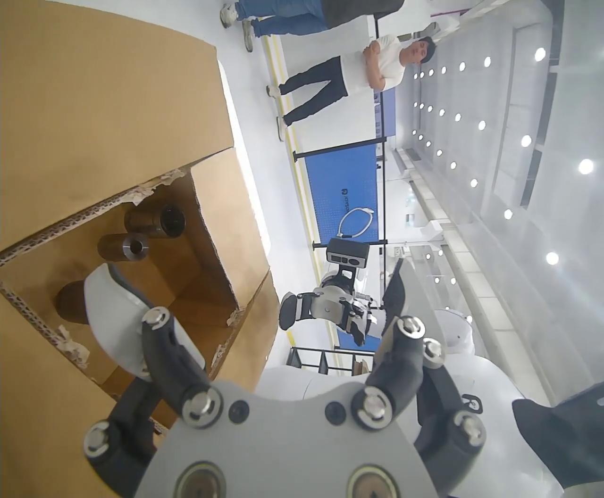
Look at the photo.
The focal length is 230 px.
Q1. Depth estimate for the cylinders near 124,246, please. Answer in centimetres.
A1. Approximately 27.7 centimetres.

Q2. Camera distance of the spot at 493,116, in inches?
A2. Approximately 141.7 inches.

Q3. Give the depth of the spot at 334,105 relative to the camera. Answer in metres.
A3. Approximately 2.493 metres.

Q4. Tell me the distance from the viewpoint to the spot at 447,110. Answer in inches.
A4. Approximately 185.9 inches.

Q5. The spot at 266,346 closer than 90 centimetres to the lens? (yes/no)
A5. Yes.

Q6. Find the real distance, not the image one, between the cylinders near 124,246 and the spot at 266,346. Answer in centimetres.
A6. Approximately 28.1 centimetres.

